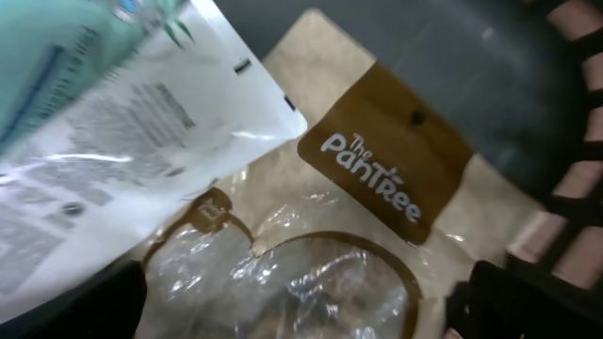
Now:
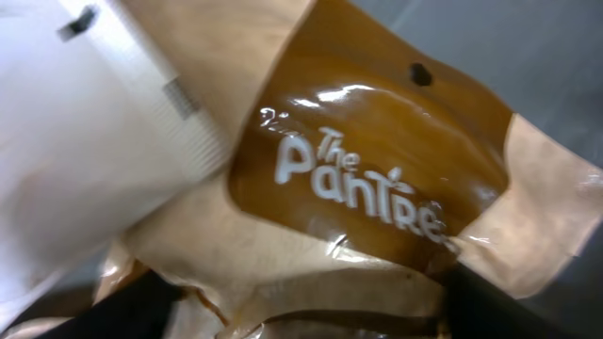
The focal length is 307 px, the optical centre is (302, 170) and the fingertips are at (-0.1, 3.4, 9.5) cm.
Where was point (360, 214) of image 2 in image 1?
[356, 177]
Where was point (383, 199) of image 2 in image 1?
[375, 177]
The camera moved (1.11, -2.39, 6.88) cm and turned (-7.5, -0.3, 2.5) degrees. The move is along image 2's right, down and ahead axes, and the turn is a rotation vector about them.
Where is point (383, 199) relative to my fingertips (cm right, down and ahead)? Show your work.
In image 1: (375, 177)
Lens distortion: small
Without the rotation = (375, 177) rotated by (7.5, 0.3, -2.5) degrees = (377, 133)
Shift in y = 133 − 199 = -66 px
Pixels from centre = 133 − 170 = -37 px
Depth = (focal length × move down − pixels from centre × move ahead) ÷ shift = (307 × (-2.39) − (-37) × 6.88) ÷ (-66) = (-733.73 − (-254.56)) ÷ (-66) = -479.17 ÷ (-66) = 7.3 cm
Right of the camera = (x − centre x) × depth ÷ focal length = (383 − 302) × 7.3 ÷ 307 = 1.9 cm
Down from the camera = (y − centre y) × depth ÷ focal length = (199 − 170) × 7.3 ÷ 307 = 0.7 cm
From the fingertips = (right, down, depth) − fingertips = (1.9, 0.7, 7.3) − (-0.1, 3.4, 9.5) = (2.0, -2.7, -2.2) cm
If I closed now, would that point be between the fingertips? no
